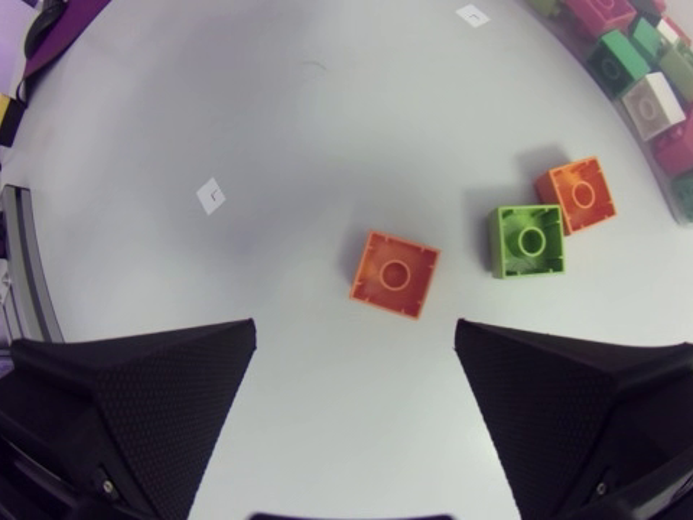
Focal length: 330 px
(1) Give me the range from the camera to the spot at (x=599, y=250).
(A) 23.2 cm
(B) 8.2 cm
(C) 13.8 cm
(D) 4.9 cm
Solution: (C)
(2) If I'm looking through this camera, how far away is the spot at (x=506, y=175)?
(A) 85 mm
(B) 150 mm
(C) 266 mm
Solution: (B)
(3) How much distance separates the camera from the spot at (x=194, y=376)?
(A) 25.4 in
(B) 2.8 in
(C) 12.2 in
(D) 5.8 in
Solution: (B)
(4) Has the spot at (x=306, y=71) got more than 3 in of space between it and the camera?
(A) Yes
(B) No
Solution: (A)
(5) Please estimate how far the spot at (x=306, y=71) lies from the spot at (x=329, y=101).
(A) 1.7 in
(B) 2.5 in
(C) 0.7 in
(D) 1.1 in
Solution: (D)
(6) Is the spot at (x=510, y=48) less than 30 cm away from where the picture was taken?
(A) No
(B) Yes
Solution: (B)
